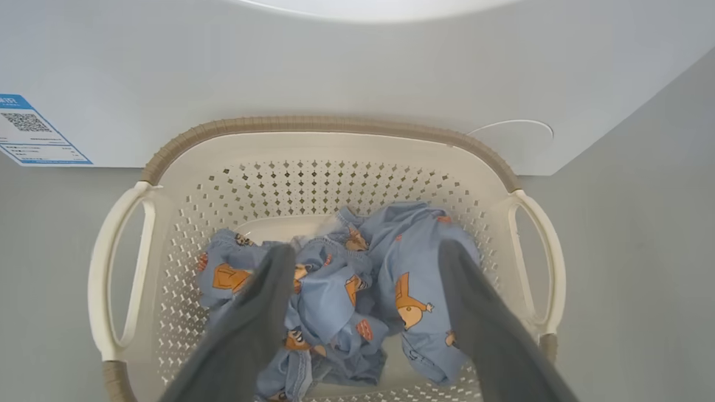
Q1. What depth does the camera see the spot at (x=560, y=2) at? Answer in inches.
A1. 8.2

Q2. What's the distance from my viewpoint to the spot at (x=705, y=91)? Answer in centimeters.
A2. 58.5

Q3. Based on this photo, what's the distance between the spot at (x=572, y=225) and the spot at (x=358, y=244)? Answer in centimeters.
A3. 27.9

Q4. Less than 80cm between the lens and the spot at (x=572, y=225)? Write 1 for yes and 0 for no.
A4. 1

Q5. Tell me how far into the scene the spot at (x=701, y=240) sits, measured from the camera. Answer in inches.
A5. 18.0

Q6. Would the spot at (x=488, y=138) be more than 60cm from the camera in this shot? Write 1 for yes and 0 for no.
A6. 0

